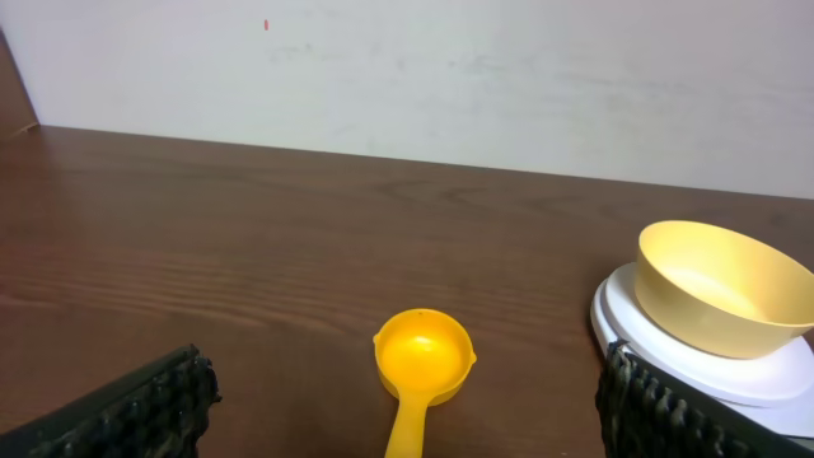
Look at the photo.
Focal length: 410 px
remaining fingertip advance to the pale-yellow bowl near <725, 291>: 21 cm
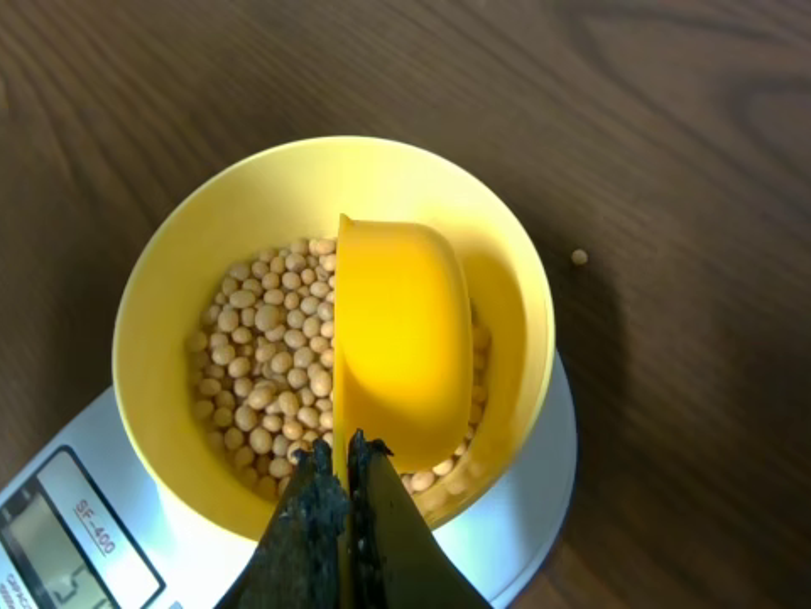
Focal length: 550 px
remaining fingertip advance to the small yellow scoop: 2 cm
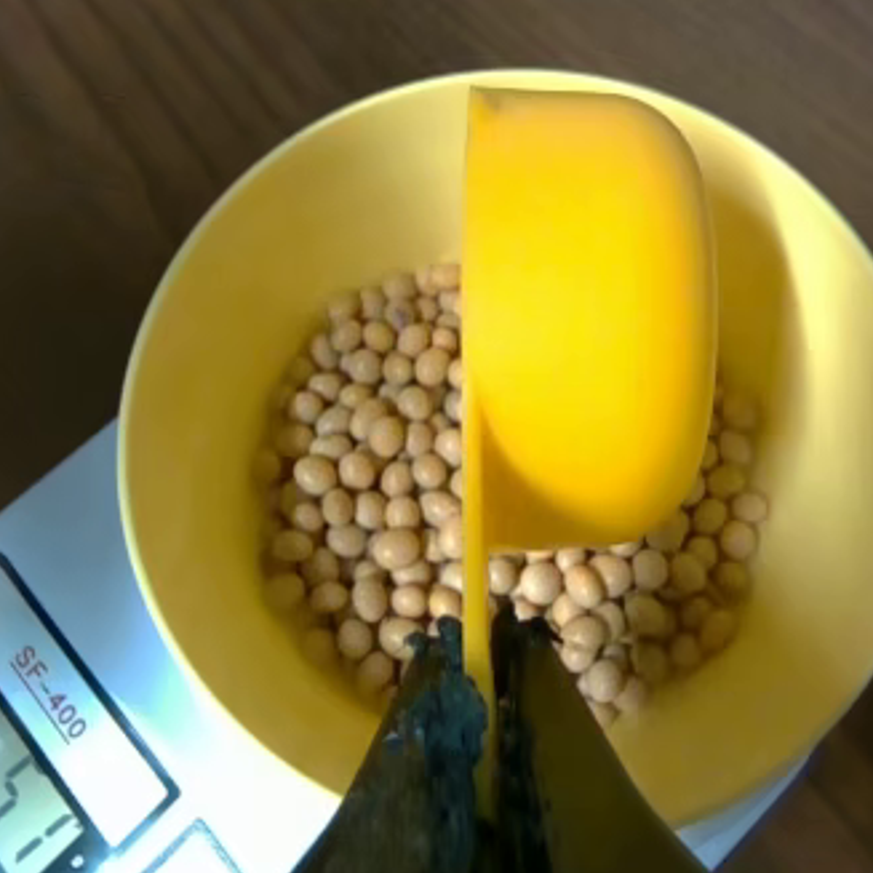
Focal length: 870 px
remaining fingertip advance to the small yellow scoop near <588, 254>: 2 cm
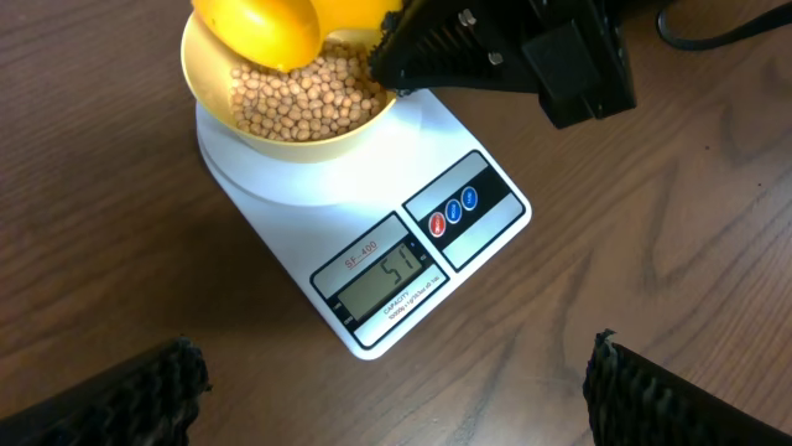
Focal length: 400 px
remaining fingertip advance to the white scale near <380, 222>: 16 cm
